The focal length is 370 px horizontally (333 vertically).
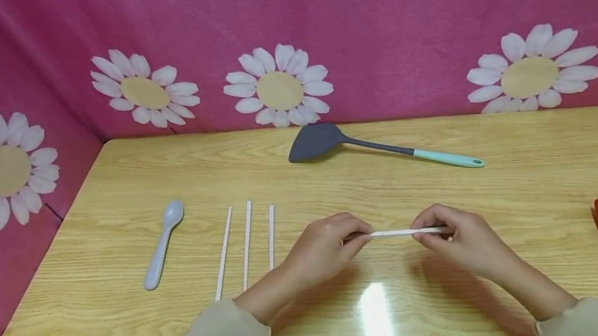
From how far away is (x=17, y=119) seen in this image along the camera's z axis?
1.695 ft

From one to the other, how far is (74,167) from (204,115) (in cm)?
25.1

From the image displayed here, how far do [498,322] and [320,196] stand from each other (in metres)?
0.292

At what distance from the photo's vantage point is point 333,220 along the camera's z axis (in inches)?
16.15

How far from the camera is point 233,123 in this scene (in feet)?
2.291

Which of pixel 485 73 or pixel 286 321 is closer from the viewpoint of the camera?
pixel 286 321

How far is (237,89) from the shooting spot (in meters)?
0.634

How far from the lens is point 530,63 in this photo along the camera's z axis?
57.3 centimetres

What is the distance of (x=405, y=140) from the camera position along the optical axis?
2.084ft

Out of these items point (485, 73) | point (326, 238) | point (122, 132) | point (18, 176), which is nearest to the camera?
point (326, 238)

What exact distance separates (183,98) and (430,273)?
49.0 cm

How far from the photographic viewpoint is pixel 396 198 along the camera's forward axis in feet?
1.839

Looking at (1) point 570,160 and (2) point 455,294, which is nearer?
(2) point 455,294

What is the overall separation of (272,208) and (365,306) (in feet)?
0.697

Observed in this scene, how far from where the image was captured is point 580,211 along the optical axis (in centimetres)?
51.1

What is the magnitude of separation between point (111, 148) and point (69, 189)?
0.124 meters

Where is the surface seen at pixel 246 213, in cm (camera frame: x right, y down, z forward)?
(-8.4, 8.1, 58.4)

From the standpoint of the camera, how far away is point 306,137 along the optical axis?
2.178 feet

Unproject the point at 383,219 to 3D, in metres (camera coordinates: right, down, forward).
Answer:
(0.124, 0.083, 0.541)

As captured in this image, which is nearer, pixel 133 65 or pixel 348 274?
pixel 348 274

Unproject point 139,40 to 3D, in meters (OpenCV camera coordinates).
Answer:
(-0.229, -0.204, 0.532)

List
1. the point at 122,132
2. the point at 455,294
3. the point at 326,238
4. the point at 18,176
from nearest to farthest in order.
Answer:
the point at 326,238, the point at 455,294, the point at 18,176, the point at 122,132

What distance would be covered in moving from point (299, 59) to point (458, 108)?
291 mm
